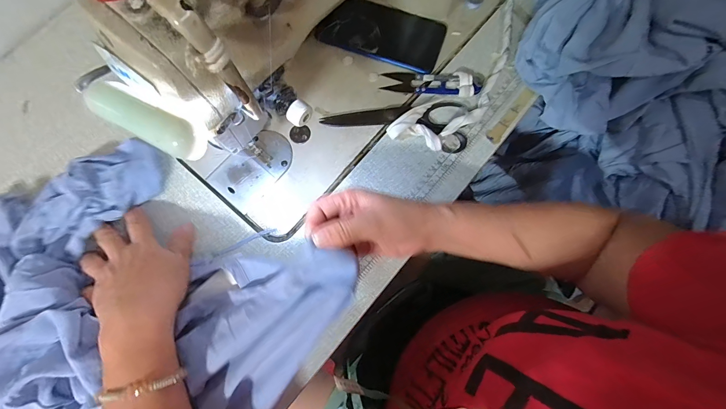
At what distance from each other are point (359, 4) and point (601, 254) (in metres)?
0.395

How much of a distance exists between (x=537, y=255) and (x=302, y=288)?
22.3 cm

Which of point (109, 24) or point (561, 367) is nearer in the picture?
point (109, 24)

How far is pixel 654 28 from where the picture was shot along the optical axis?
352 mm

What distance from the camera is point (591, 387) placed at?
0.217 m

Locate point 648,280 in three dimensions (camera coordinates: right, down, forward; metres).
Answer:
(0.228, 0.061, 0.262)

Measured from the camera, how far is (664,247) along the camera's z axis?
26.4 centimetres

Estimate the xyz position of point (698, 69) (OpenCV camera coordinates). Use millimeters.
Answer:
(367, -147, 357)

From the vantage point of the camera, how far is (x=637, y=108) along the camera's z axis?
388mm

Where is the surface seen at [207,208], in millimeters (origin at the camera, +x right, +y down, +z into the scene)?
(-176, 5, 368)

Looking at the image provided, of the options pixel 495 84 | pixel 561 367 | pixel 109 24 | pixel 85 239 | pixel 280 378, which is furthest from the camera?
pixel 495 84

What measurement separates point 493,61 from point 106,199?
1.548ft

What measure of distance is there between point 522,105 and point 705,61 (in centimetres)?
18.3

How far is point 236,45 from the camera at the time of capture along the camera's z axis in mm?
192

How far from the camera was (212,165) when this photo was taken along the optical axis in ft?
1.245

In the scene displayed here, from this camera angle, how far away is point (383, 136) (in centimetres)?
38.9

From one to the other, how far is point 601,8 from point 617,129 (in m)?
0.143

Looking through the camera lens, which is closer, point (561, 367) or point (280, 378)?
point (561, 367)

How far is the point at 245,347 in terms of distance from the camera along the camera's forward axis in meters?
0.280

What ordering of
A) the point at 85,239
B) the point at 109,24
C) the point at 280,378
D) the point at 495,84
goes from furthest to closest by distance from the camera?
the point at 495,84, the point at 85,239, the point at 280,378, the point at 109,24

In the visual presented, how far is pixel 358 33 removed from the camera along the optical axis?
0.408 meters

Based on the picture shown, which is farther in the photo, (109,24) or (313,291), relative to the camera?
(313,291)

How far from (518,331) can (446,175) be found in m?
0.176
